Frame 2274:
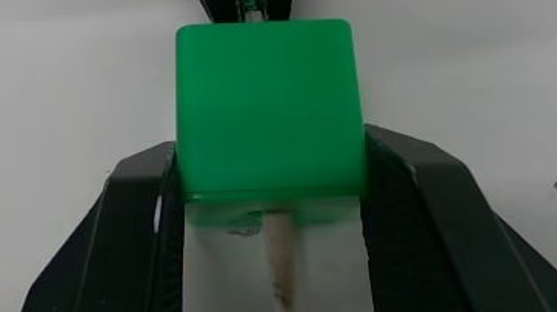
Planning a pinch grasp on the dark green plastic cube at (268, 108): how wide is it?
2.6 cm
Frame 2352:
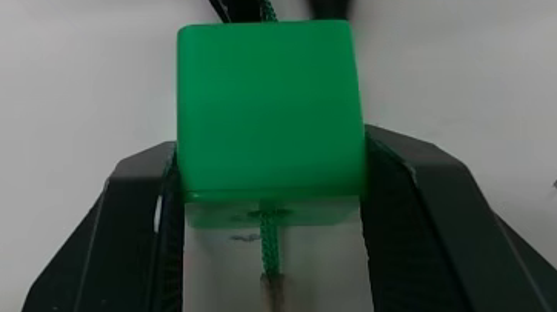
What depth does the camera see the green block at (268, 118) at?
8.4 cm
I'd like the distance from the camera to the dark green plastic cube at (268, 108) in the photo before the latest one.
8.6 cm
